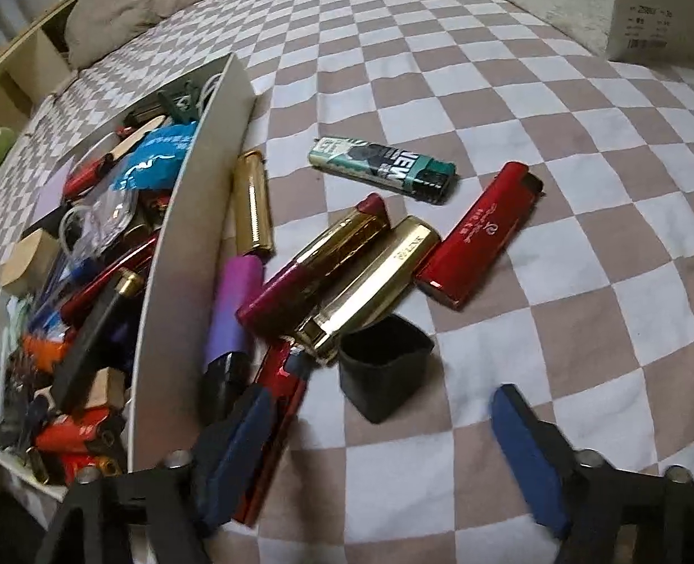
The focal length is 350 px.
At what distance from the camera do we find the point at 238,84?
0.223 m

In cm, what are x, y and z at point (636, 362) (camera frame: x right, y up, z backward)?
(11.1, -3.0, -9.7)

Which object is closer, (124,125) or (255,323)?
(255,323)

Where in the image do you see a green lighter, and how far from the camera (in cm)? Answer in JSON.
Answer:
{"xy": [383, 170], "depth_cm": 16.9}

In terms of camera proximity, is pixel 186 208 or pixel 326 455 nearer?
pixel 326 455

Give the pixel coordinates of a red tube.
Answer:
(282,405)

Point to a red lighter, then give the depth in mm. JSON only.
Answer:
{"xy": [482, 234], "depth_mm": 136}

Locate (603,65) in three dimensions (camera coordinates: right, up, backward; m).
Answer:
(0.198, 0.180, -0.181)

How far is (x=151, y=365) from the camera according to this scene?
4.56 inches

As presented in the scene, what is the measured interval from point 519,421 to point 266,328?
0.103m

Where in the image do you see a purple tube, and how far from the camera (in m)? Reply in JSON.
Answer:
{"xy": [230, 304], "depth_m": 0.155}

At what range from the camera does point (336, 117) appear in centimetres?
21.3

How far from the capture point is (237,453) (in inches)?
3.20

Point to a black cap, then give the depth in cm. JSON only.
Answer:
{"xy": [383, 371], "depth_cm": 10.2}

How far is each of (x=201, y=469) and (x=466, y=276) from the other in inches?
4.48

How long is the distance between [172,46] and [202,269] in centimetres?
58.7

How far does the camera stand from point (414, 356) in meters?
0.108

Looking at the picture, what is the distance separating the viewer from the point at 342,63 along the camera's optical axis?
0.825ft

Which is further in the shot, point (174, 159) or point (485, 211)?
point (174, 159)

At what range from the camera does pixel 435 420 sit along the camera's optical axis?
11.4 centimetres

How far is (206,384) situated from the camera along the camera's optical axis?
14.1 centimetres

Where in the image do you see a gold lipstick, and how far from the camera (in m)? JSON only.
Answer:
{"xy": [374, 281], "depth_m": 0.141}

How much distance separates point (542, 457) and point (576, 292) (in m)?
0.080
